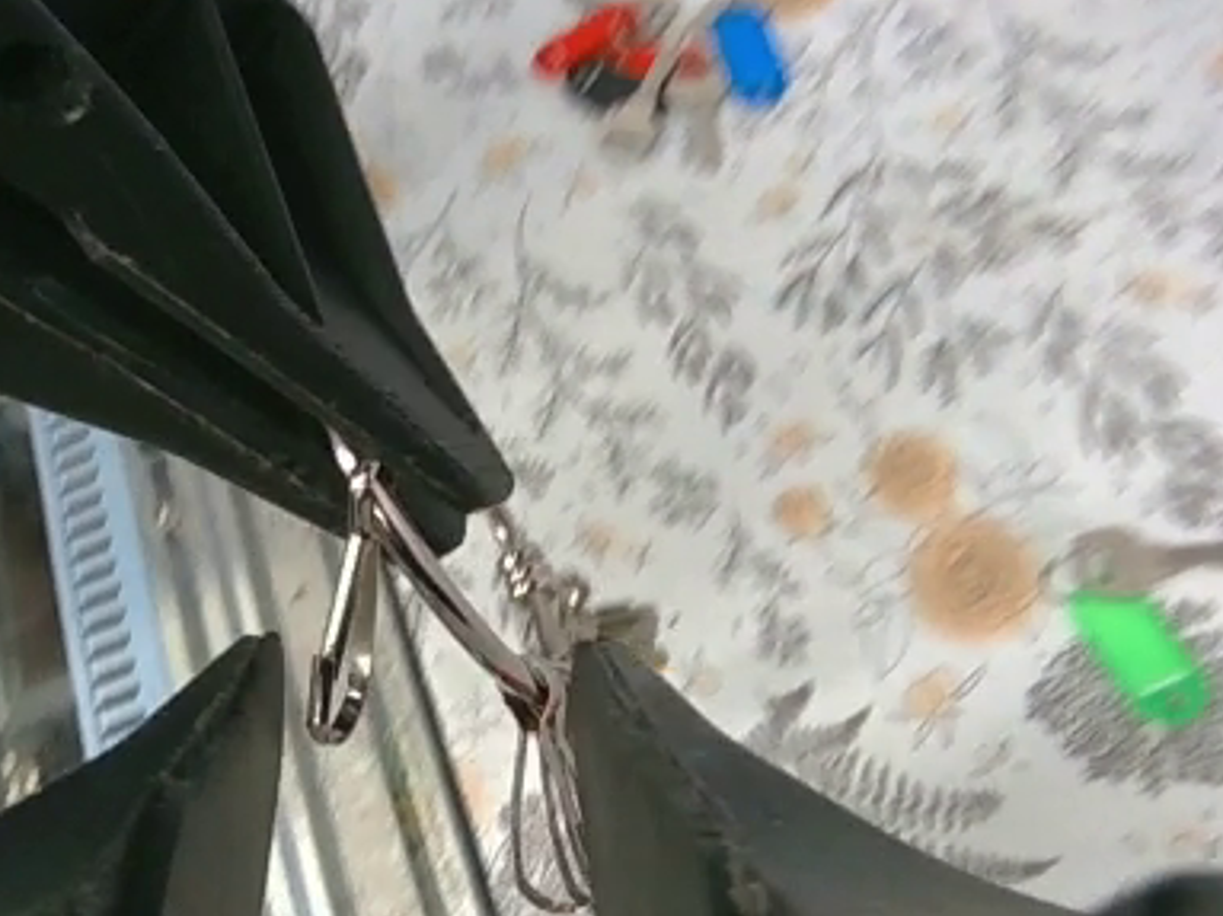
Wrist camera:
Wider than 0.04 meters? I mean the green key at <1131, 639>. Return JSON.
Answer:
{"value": false}
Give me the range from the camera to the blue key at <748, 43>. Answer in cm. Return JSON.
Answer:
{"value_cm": 49.2}
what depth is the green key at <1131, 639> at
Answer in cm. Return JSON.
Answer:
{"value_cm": 37.4}
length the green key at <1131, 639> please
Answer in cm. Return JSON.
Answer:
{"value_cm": 4.3}
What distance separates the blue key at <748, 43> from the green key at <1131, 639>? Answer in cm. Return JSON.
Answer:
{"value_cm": 26.7}
